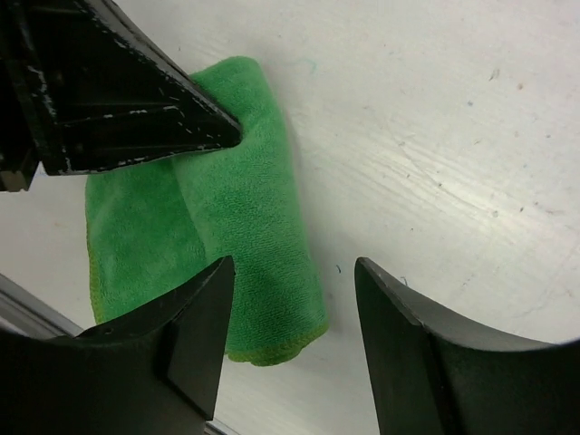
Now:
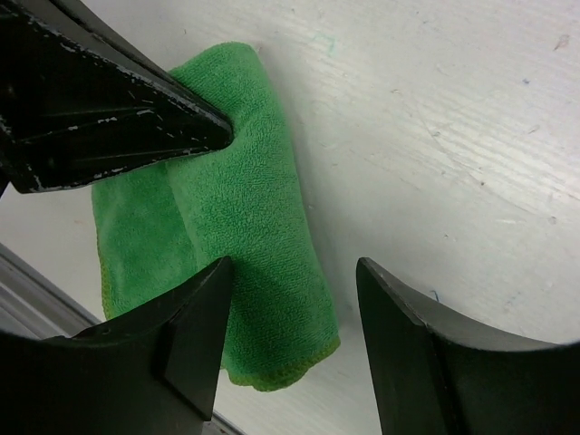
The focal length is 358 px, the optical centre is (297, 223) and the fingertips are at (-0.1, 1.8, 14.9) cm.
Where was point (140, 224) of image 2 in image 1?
[137, 218]
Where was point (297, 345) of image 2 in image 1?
[298, 322]
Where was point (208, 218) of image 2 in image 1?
[221, 206]
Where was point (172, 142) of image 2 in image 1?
[189, 138]
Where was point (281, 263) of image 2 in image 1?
[284, 248]
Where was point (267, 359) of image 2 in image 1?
[272, 334]
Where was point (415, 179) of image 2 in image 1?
[385, 181]
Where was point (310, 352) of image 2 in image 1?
[307, 330]
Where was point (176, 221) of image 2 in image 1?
[174, 216]
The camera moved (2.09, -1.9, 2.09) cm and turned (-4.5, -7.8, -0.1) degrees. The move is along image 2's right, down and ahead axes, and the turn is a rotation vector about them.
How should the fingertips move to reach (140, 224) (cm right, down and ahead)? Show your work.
Match in image 1: (137, 218)
Lens distortion: small
Corrected for the turn = (137, 218) rotated by (4.5, 7.8, 0.1) degrees = (192, 190)
Disparity in x = 192 − 140 = 52 px
Pixels from centre = 192 − 297 = -105 px
Depth = (focal length × move right − pixels from centre × move ahead) ÷ disparity = (358 × 2.09 − (-105) × 2.09) ÷ 52 = (748.22 − (-219.45)) ÷ 52 = 967.67 ÷ 52 = 18.6 cm
Right of the camera = (x − centre x) × depth ÷ focal length = (140 − 297) × 18.6 ÷ 358 = -8.2 cm
Down from the camera = (y − centre y) × depth ÷ focal length = (224 − 223) × 18.6 ÷ 358 = 0.1 cm
From the fingertips = (right, down, depth) − fingertips = (-8.2, 0.1, 18.6) − (-0.1, 1.8, 14.9) = (-8.1, -1.7, 3.7) cm
Between the fingers? no
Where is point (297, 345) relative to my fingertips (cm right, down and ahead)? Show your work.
Match in image 1: (298, 322)
Lens distortion: small
Corrected for the turn = (298, 322) rotated by (4.5, 7.8, 0.1) degrees = (346, 293)
Disparity in y = 293 − 345 = -52 px
Pixels from centre = 293 − 223 = 70 px
Depth = (focal length × move down − pixels from centre × move ahead) ÷ disparity = (358 × (-1.9) − 70 × 2.09) ÷ (-52) = (-680.2 − 146.3) ÷ (-52) = -826.5 ÷ (-52) = 15.9 cm
Right of the camera = (x − centre x) × depth ÷ focal length = (297 − 297) × 15.9 ÷ 358 = 0.0 cm
Down from the camera = (y − centre y) × depth ÷ focal length = (345 − 223) × 15.9 ÷ 358 = 5.4 cm
From the fingertips = (right, down, depth) − fingertips = (0.0, 5.4, 15.9) − (-0.1, 1.8, 14.9) = (0.1, 3.6, 1.0) cm
Between the fingers? no
